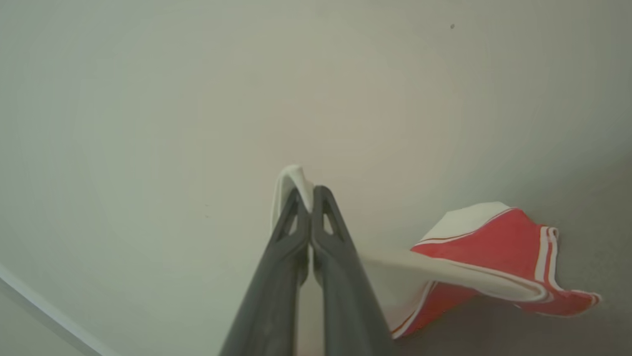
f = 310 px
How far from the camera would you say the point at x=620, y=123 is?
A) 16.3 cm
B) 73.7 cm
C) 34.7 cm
C)

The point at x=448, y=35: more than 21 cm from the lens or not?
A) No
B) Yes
B)

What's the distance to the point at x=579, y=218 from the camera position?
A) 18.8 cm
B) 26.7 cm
B)

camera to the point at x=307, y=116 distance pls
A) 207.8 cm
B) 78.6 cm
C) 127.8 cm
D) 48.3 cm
D)

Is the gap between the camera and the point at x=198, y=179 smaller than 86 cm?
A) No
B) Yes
B)

